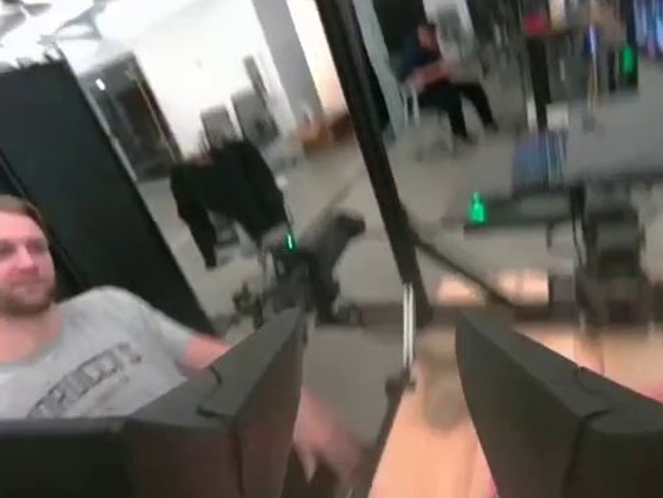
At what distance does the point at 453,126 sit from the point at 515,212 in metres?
2.963

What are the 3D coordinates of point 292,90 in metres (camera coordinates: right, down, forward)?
(-0.434, -1.765, 5.001)

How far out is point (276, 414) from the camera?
0.076 meters

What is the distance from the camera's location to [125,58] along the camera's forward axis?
4021 millimetres

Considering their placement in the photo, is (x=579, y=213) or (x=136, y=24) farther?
(x=136, y=24)

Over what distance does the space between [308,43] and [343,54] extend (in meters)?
4.568

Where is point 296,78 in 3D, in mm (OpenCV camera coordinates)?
(-388, -1901, 4992)

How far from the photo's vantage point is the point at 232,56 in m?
4.618

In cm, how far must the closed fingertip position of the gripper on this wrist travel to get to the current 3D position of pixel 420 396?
76.7

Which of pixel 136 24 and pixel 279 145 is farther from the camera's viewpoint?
pixel 279 145

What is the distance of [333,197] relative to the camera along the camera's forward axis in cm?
389.5

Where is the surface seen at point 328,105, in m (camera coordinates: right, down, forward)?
(-0.035, -1.661, 5.202)

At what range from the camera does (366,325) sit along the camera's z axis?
1051mm

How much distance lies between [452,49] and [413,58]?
0.450m

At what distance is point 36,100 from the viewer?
2.082m

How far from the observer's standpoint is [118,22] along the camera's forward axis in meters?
3.963

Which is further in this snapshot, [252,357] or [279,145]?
[279,145]

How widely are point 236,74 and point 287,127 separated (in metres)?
0.777

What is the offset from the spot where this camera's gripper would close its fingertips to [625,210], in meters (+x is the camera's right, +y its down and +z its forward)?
(0.419, -0.075, 0.532)

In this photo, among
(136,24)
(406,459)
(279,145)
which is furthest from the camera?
(279,145)

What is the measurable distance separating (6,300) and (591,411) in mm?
783

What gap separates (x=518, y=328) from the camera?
87.3cm

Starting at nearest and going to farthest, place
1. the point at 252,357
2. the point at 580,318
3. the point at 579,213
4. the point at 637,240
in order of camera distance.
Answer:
1. the point at 252,357
2. the point at 637,240
3. the point at 580,318
4. the point at 579,213

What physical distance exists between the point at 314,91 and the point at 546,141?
160.99 inches

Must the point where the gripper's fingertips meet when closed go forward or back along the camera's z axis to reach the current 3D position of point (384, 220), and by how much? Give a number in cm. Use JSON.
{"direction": "forward", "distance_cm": 75.0}

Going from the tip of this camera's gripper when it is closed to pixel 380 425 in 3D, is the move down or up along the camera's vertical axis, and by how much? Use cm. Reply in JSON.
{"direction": "down", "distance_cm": 30.6}

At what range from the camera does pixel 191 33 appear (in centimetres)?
435.2
